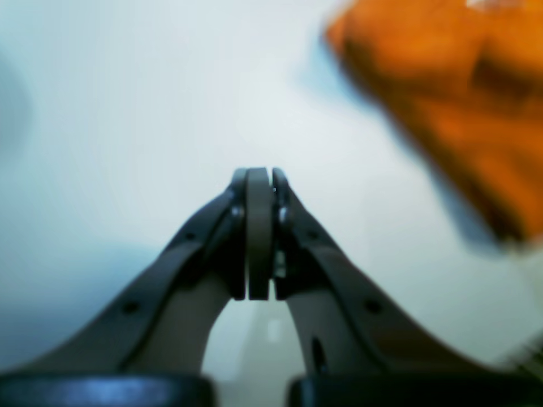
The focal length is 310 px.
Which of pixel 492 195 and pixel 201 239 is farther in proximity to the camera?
pixel 492 195

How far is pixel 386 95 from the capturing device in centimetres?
22.7

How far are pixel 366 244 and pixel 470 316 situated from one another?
0.276 feet

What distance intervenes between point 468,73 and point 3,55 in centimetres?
39.9

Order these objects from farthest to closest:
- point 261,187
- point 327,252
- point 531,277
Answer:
point 531,277 → point 261,187 → point 327,252

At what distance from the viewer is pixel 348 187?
0.230 m

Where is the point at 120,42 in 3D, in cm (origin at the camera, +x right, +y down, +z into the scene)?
(-13.1, -13.9, 26.0)

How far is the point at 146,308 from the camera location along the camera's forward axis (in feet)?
0.201

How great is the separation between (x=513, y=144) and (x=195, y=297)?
24.1 centimetres

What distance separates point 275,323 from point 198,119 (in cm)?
17.1

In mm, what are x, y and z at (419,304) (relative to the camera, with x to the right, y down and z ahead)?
(104, 71, 221)

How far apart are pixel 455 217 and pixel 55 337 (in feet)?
1.128

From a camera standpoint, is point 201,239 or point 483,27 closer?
point 201,239

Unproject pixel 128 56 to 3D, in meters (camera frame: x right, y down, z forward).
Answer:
(-0.123, -0.126, 0.258)

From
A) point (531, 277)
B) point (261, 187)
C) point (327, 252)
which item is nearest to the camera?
point (327, 252)

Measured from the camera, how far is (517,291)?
0.699 feet

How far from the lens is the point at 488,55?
0.715 feet

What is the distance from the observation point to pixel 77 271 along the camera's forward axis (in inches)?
10.27

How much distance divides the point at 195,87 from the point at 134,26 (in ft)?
0.267

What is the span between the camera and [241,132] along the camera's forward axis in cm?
24.2

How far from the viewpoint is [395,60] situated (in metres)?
0.226

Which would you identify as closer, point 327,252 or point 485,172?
point 327,252

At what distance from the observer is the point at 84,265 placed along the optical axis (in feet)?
0.852
